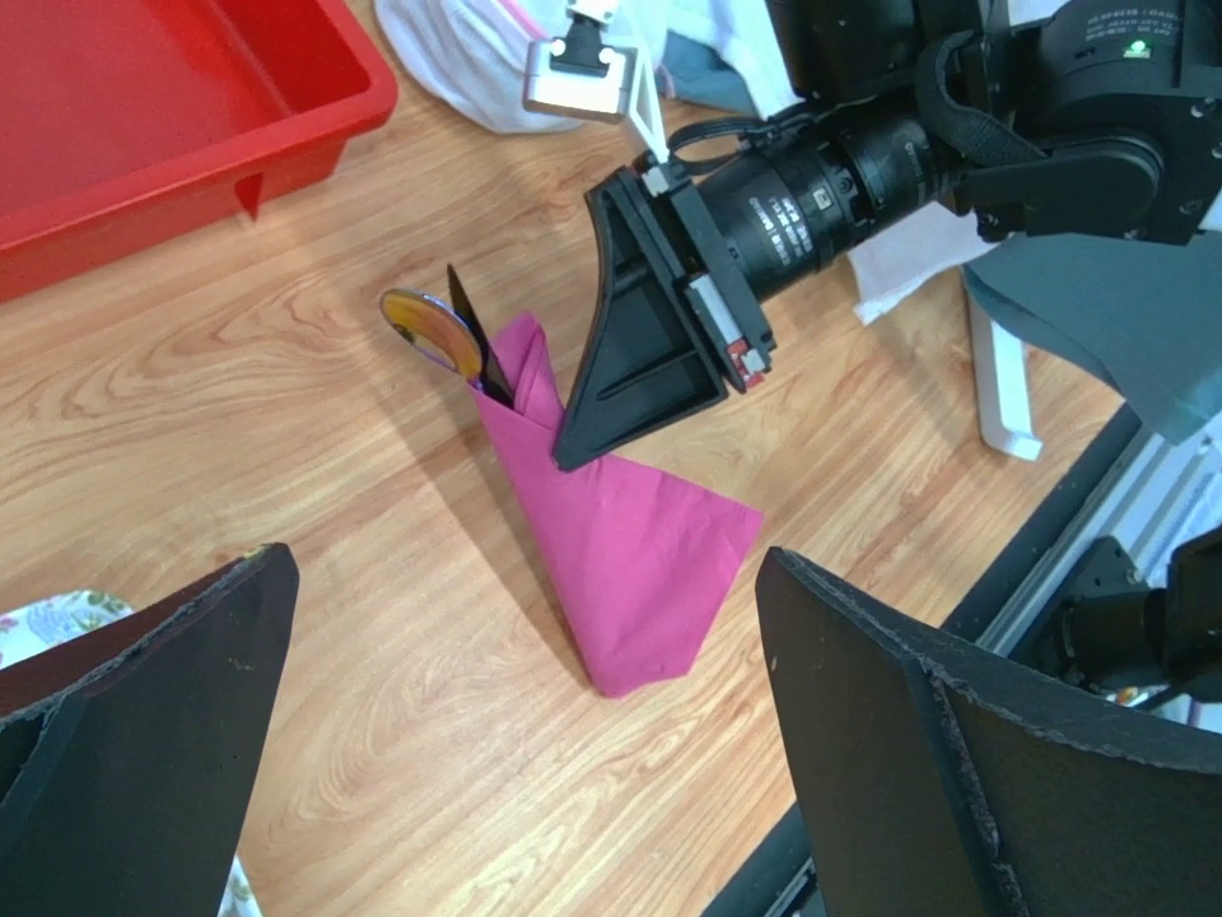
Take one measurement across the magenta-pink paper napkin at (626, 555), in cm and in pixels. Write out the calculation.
True size ≈ 14.4 cm
Edges: (490, 437), (709, 628)
Apparent size = √((709 - 490)² + (628 - 437)²) = 291 px
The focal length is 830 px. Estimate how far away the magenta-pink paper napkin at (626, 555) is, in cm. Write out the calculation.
Distance = focal length · true size / apparent size = 830 · 14.4 / 291 = 41.1 cm
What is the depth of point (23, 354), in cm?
36.6
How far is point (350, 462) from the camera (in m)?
0.412
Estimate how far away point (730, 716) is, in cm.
45.7
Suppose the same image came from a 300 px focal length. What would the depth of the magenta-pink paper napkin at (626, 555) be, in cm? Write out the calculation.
Distance = focal length · true size / apparent size = 300 · 14.4 / 291 = 14.8 cm
